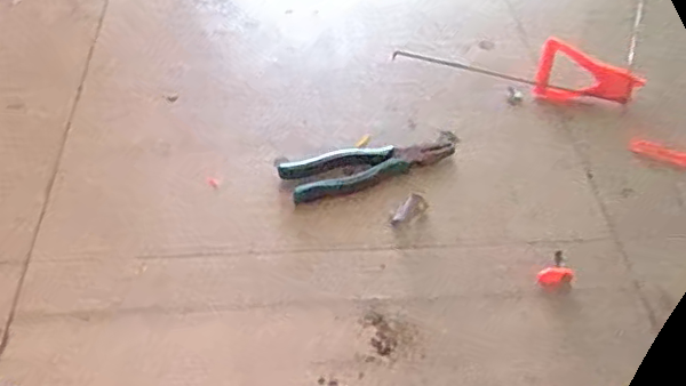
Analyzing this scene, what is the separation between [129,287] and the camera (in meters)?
0.655

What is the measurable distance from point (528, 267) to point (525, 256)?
0.017 metres

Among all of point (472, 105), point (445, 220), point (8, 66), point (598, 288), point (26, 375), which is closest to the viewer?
point (26, 375)

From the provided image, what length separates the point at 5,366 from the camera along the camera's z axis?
0.580 m

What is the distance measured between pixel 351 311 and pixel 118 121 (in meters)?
0.402

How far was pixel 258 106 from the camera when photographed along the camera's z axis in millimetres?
895

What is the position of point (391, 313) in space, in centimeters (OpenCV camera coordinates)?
(4.4, 10.9, 63.0)

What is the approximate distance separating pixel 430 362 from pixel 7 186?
1.579 ft

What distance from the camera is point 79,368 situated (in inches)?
23.07

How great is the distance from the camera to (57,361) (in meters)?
0.587

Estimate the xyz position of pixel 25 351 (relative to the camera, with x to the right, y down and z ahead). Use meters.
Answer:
(-0.270, 0.135, 0.592)

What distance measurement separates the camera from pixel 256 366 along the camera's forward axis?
59.6 centimetres

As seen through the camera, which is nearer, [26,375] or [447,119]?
[26,375]

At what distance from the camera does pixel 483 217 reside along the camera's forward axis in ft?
2.343

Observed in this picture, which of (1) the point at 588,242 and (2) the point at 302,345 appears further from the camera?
(1) the point at 588,242

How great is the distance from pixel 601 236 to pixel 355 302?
247 mm

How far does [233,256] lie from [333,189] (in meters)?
0.125

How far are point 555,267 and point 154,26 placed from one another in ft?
2.228

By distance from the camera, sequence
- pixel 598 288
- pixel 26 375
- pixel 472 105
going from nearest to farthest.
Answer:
pixel 26 375
pixel 598 288
pixel 472 105

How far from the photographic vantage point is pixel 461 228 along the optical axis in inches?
27.48

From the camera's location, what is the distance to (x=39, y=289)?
635 millimetres

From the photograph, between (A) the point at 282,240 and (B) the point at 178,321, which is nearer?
(B) the point at 178,321

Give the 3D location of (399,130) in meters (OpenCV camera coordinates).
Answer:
(0.065, -0.072, 0.799)
